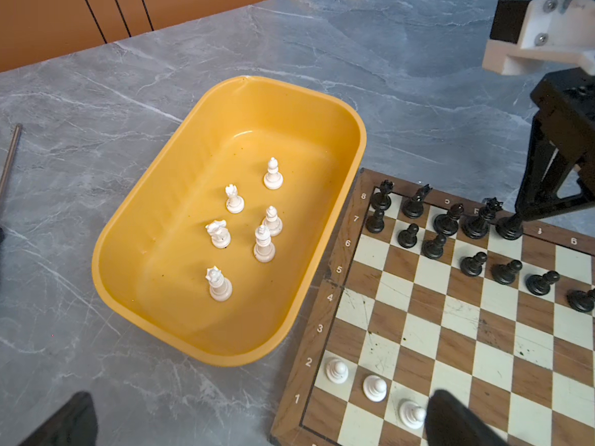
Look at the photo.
(1) After rotating the image 180 degrees, does the white pawns at (374, 387) appear to the left of the black pawns at (506, 272)?
Solution: no
(2) Hand placement for shoving the white pawns at (374, 387) away from the gripper: left or right side of it, from the camera's view?
Solution: left
(3) Treated as a south-up map, would the white pawns at (374, 387) lie to the north of the black pawns at (506, 272)?
Solution: yes
